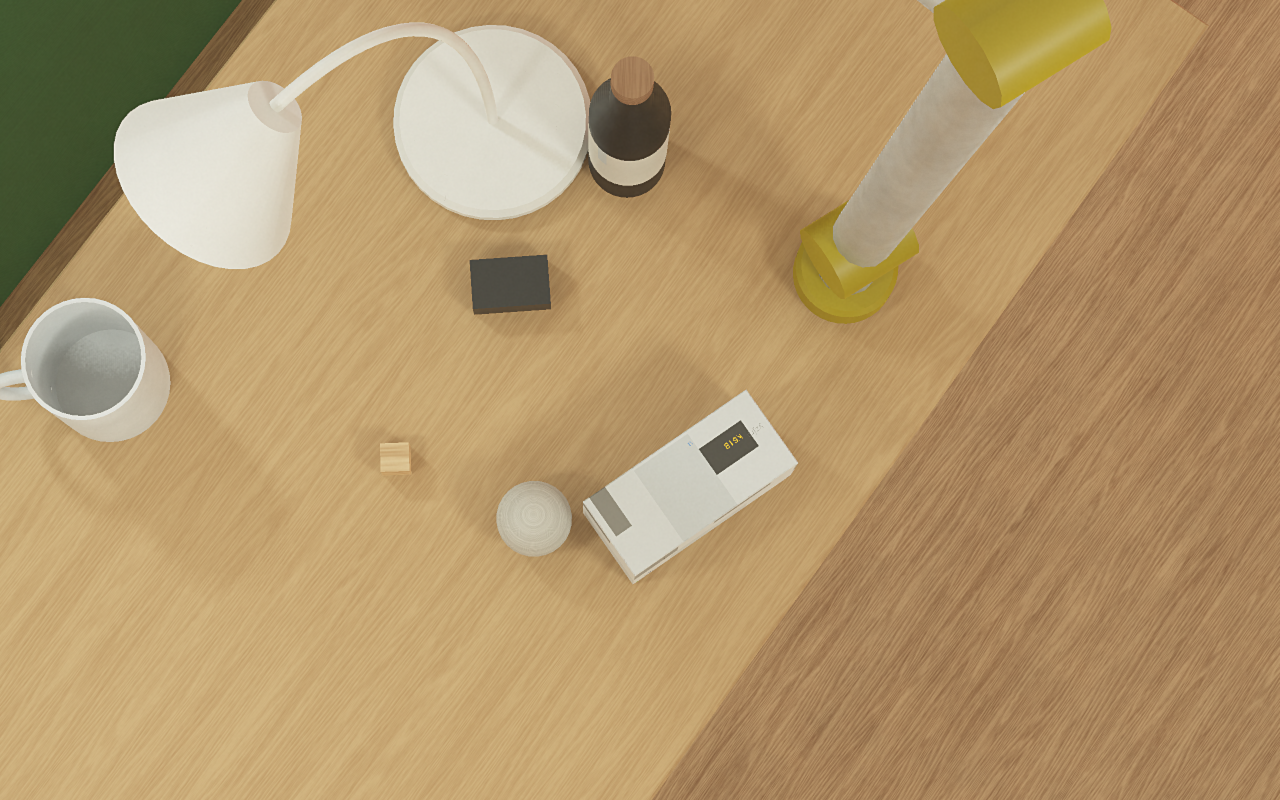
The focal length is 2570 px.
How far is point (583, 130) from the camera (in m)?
1.985
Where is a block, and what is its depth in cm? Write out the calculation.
Position in the image: (510, 284)
Edge pixels: (471, 287), (548, 282)
Size in pixels = √((548 - 471)² + (287 - 282)²) = 77 px
Actual size ≈ 5.9 cm
Depth = focal length × actual size / size in pixels = 2570 × 5.9 / 77 = 196.9 cm
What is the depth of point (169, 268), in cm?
197.9
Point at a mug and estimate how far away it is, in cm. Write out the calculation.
Position in the image: (92, 370)
Edge pixels: (25, 338), (166, 399)
Size in pixels = √((166 - 25)² + (399 - 338)²) = 154 px
Actual size ≈ 11.7 cm
Depth = focal length × actual size / size in pixels = 2570 × 11.7 / 154 = 195.3 cm
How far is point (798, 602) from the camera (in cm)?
278.9
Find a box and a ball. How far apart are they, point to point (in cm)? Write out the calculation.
Box: at (689, 486), depth ≈ 188.7 cm
Ball: at (534, 518), depth ≈ 189.8 cm
Offset across the image ≈ 11.7 cm
Depth offset = 189.8 - 188.7 = 1.1 cm
Distance = √(offset across the image² + depth offset²) = √(11.7² + 1.1²) = 11.8 cm
